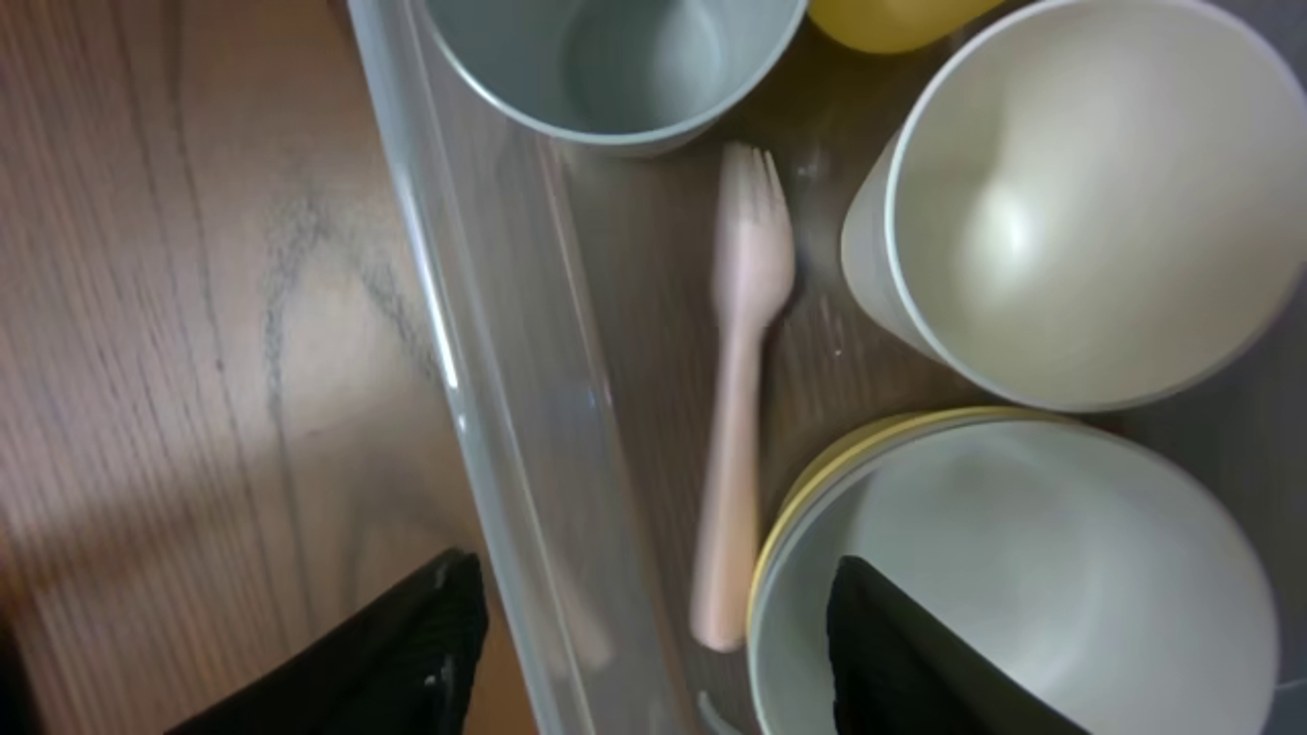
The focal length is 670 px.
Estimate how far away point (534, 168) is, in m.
0.211
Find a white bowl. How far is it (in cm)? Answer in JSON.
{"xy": [1003, 582], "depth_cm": 21.3}
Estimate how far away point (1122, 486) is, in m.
0.171
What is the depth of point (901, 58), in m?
0.198
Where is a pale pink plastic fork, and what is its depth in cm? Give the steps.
Position in the image: (730, 388)
Endpoints: (721, 652), (763, 149)
Size in pixels = √((763 − 721)² + (652 − 149)²) = 505 px
Physical size ≈ 16.4 cm
Depth = focal length × physical size / size in pixels = 670 × 16.4 / 505 = 21.8 cm
